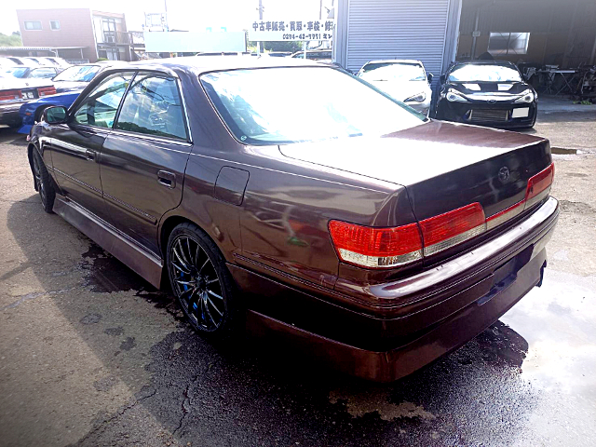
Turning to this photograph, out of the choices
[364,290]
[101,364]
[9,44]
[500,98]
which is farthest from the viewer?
[9,44]

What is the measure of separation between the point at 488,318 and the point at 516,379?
429 millimetres

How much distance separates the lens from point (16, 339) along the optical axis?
8.72ft

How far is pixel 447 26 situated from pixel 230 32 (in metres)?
23.1

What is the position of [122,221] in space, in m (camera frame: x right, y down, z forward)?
(-1.21, -0.02, 3.14)

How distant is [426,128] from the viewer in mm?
2662

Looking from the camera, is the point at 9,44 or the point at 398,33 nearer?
the point at 398,33

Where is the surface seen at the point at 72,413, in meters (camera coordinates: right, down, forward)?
(-1.04, 0.87, 2.11)

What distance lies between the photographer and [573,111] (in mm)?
12477

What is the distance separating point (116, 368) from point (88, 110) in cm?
212

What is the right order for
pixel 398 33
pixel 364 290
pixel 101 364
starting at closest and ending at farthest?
pixel 364 290 < pixel 101 364 < pixel 398 33

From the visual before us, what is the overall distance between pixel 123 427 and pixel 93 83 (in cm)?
268

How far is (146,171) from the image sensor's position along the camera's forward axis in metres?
2.67

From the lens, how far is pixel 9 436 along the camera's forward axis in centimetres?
198

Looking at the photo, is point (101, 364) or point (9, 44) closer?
point (101, 364)

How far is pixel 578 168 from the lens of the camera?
6.20 meters

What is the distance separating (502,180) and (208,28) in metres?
37.5

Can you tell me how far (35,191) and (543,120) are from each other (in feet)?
34.9

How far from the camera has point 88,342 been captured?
8.61 ft

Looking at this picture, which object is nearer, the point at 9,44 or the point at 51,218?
the point at 51,218

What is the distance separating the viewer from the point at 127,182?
9.45 ft

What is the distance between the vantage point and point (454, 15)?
45.9 feet

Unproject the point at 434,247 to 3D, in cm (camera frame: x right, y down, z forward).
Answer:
(53, 9, 179)
